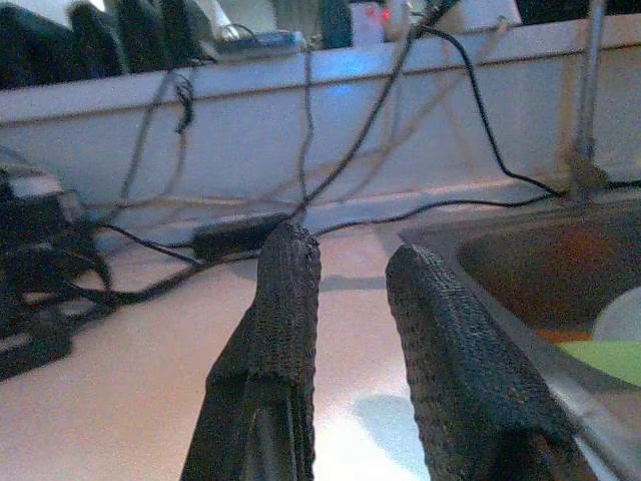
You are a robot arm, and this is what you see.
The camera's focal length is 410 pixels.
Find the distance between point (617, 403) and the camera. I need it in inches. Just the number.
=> 8.5
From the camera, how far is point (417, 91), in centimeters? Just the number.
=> 54.0
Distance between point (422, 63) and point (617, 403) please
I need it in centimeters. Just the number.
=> 44.5
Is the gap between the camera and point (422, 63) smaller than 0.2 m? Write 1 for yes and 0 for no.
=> 0
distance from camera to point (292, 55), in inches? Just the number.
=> 20.3
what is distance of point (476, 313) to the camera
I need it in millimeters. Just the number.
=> 70
